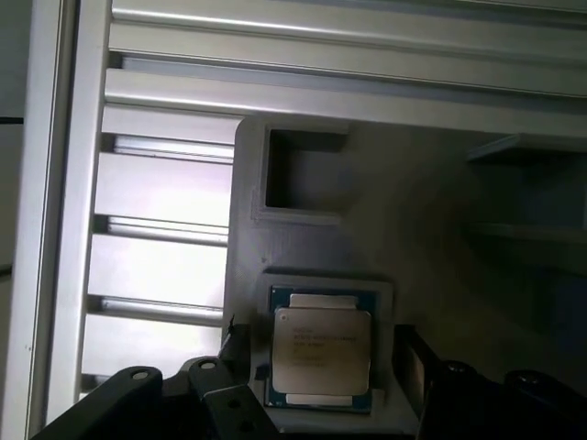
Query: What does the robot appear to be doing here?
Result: Picking up or placing a processor
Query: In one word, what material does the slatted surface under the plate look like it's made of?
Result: Metal
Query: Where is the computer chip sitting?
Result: The chip is sitting in a recess in the gray plate, between the gripper's black fingers.
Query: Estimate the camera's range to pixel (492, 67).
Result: 17.1 centimetres
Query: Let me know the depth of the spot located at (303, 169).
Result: 16.7 centimetres
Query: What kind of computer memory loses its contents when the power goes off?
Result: Volatile memory, such as RAM
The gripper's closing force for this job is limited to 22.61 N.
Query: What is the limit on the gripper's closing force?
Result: 22.61 N
